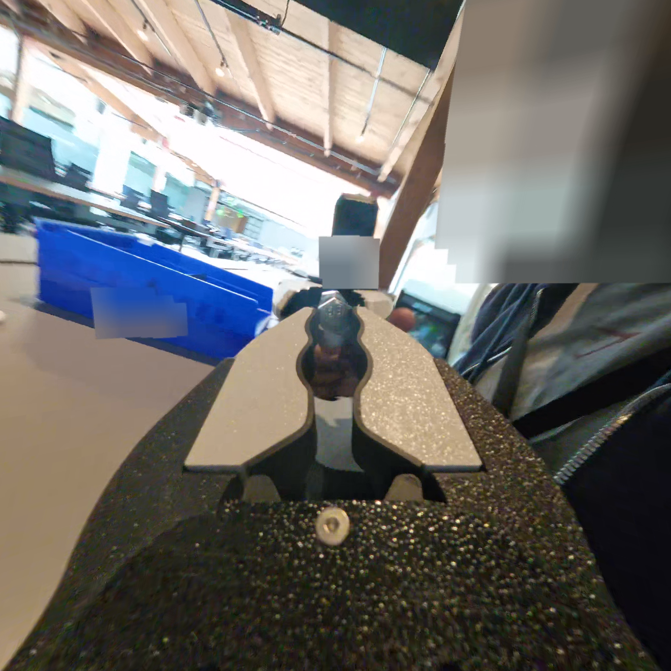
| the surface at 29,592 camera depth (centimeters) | 12.3 |
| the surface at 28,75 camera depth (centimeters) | 457.7 |
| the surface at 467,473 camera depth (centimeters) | 6.2 |
